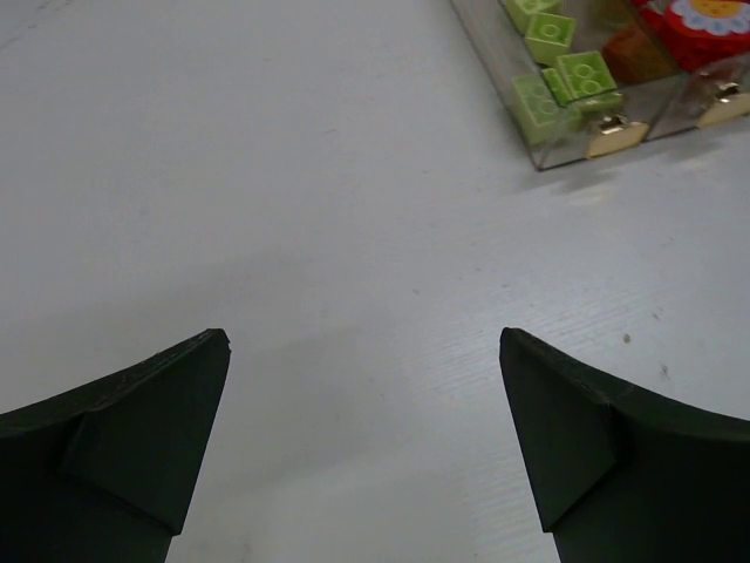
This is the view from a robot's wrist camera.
fingertips to the green brick at [551, 32] (mm):
325
